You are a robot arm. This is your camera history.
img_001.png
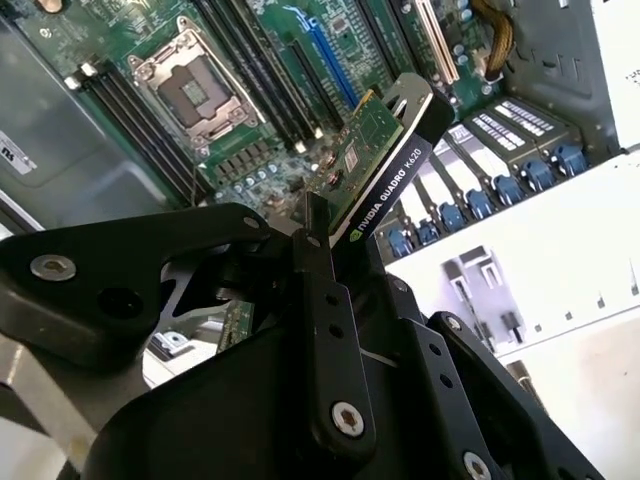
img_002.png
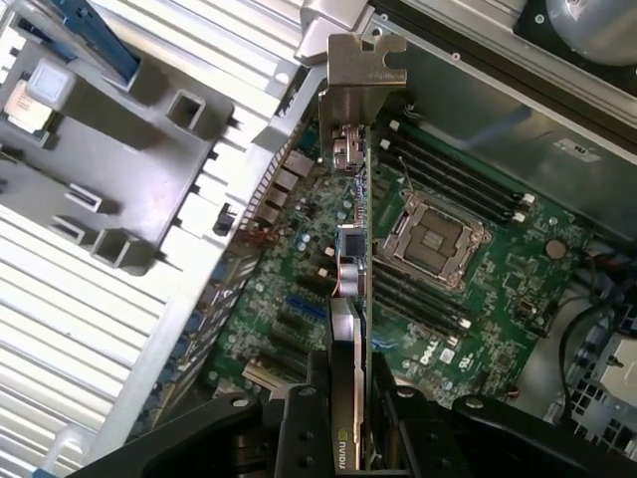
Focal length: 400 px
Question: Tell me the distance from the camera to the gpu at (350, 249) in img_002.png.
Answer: around 16.7 cm

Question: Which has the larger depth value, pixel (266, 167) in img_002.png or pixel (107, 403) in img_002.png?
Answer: pixel (107, 403) in img_002.png

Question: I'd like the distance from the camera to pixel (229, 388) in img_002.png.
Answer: around 38.5 cm

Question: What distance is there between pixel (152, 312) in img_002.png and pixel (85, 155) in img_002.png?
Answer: around 17.4 cm

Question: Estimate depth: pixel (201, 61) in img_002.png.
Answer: around 40.4 cm

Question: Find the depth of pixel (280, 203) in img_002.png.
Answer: around 37.2 cm

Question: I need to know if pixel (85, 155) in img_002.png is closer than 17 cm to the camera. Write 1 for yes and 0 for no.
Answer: 0

